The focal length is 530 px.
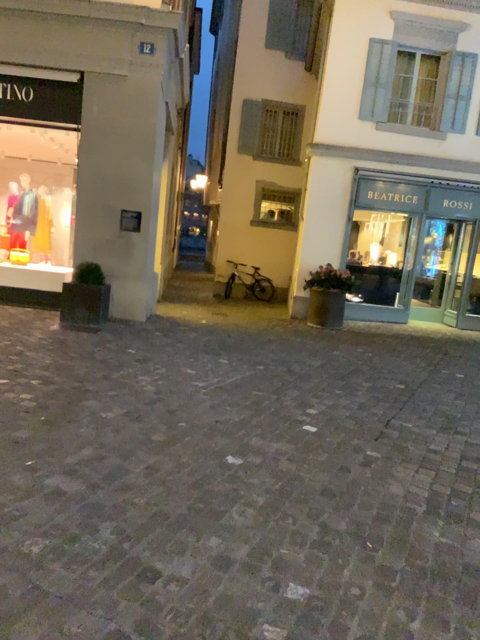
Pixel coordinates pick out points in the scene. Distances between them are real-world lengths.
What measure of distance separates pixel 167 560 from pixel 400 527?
112cm

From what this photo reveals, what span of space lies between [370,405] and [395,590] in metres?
2.46

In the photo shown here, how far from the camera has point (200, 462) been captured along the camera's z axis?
3016 mm

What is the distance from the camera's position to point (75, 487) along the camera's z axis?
102 inches

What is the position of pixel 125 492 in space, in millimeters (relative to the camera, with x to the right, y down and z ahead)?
(-555, 873, 2592)

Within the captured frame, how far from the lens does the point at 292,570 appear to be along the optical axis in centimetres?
213

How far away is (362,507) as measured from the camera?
8.80ft

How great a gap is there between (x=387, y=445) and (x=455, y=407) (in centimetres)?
134

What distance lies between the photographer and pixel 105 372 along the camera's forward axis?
178 inches

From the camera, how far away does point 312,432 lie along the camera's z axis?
367 centimetres

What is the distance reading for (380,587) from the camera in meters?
2.08

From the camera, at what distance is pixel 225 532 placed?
2.34 meters

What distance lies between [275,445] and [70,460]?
1248 millimetres

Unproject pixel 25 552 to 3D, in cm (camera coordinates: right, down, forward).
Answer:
(-84, 94, 209)

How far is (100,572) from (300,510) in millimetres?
1014

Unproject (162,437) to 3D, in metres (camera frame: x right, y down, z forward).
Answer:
(-0.47, 0.77, 3.31)

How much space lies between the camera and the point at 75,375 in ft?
14.4
